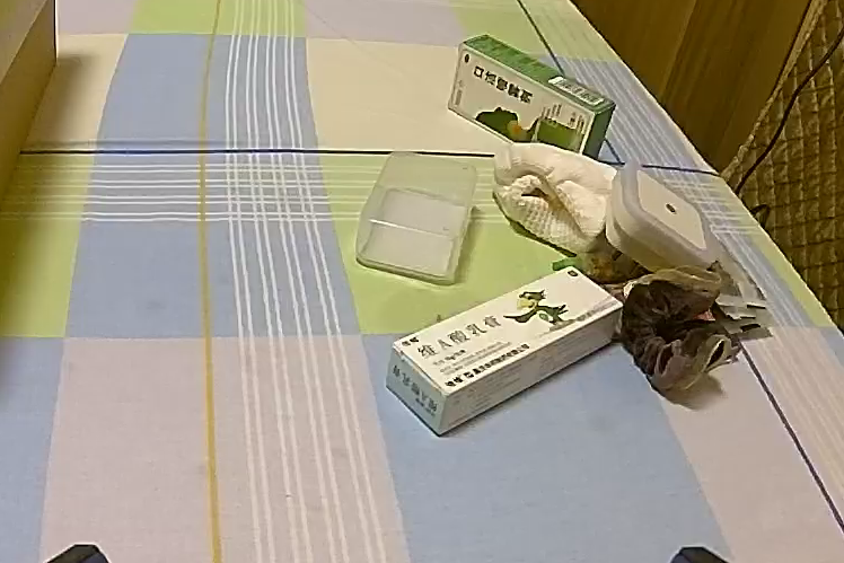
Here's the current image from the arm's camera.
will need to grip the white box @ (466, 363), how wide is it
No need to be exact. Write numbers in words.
Five centimetres.

